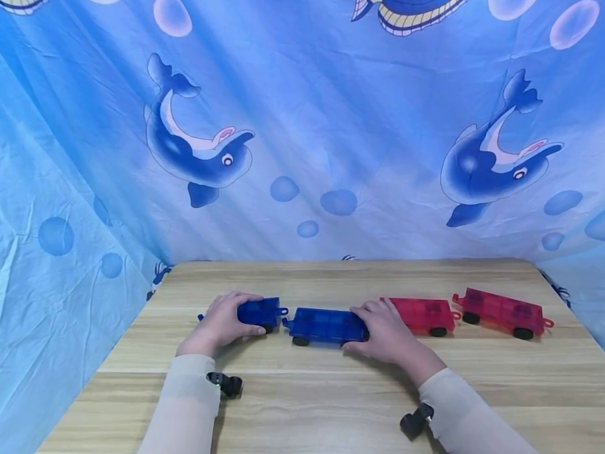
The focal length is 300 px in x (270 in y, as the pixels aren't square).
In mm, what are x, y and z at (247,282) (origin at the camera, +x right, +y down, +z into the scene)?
(-143, 163, 812)

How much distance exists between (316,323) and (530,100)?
60.4cm

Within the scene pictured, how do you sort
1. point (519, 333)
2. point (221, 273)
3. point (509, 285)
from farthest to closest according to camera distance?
1. point (221, 273)
2. point (509, 285)
3. point (519, 333)

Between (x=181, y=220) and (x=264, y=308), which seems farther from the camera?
(x=181, y=220)

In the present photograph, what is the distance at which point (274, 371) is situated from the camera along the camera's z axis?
0.589 meters

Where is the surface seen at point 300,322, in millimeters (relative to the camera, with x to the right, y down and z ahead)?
(-5, 225, 639)

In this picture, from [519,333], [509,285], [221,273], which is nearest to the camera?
[519,333]

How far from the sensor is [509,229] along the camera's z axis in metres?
0.662

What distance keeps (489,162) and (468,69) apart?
206 mm

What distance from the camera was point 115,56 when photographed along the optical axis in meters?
0.555

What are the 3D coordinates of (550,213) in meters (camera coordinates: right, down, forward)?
(0.553, -0.035, 0.619)

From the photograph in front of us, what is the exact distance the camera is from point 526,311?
23.34 inches

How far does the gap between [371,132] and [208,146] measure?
335 millimetres

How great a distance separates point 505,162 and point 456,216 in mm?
158

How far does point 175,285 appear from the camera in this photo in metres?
0.839

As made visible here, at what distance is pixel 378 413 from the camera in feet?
1.669

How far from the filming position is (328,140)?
1.973 feet

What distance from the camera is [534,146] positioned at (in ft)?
1.759

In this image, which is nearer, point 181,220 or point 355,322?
point 355,322

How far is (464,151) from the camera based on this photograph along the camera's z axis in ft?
1.794

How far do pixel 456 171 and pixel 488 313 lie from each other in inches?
13.56

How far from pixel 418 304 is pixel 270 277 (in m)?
0.388
